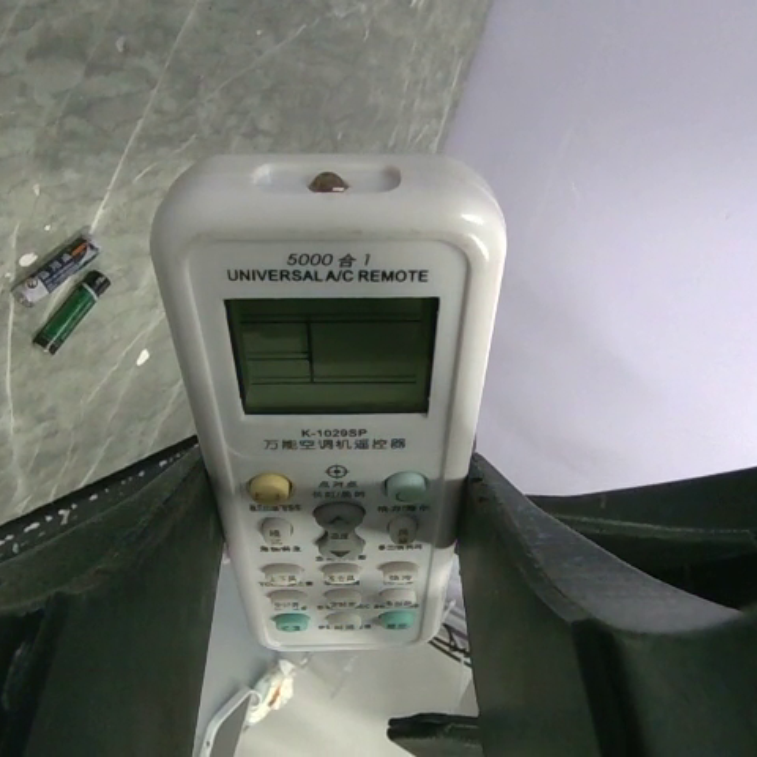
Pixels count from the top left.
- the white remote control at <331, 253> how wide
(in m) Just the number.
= 0.047
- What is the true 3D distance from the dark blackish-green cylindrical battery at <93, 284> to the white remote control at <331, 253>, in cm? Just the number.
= 24.9
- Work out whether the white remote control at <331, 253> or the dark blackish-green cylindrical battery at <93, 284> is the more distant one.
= dark blackish-green cylindrical battery
